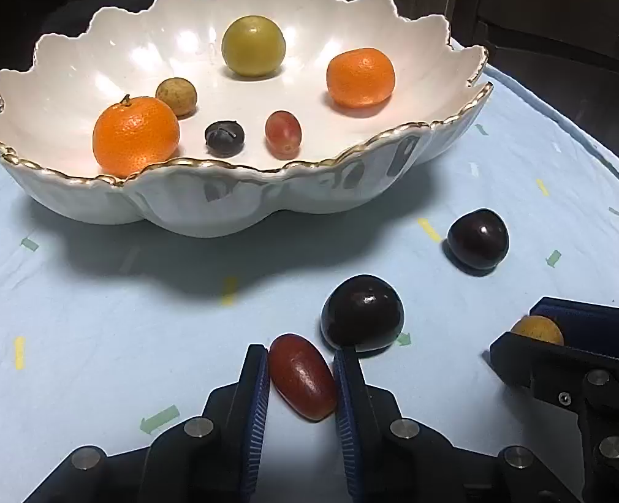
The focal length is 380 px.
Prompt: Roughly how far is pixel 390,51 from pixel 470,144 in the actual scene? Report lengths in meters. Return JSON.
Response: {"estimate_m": 0.089}

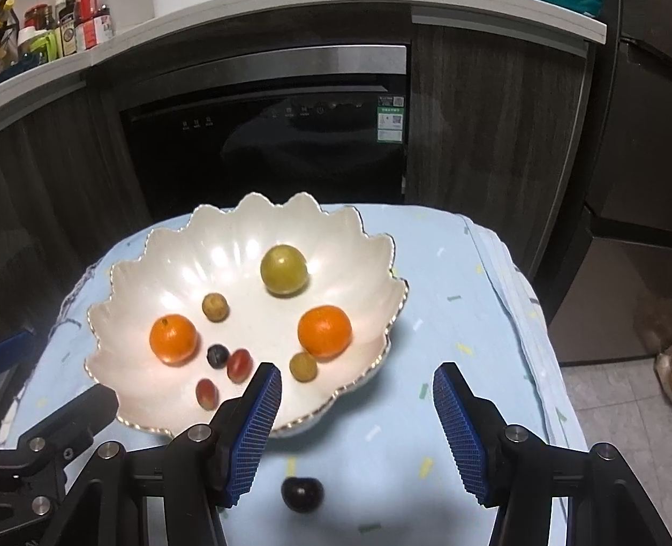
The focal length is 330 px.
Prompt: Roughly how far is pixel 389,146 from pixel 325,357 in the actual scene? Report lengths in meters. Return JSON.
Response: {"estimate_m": 0.411}

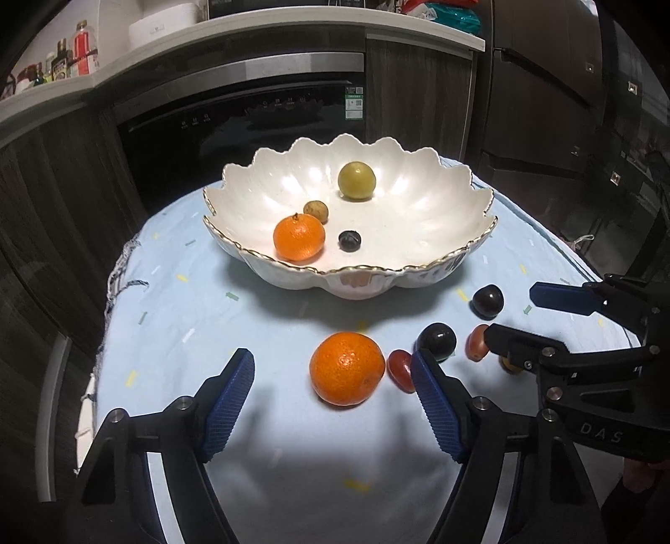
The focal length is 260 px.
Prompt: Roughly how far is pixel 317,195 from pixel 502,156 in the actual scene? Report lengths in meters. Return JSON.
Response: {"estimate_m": 0.607}

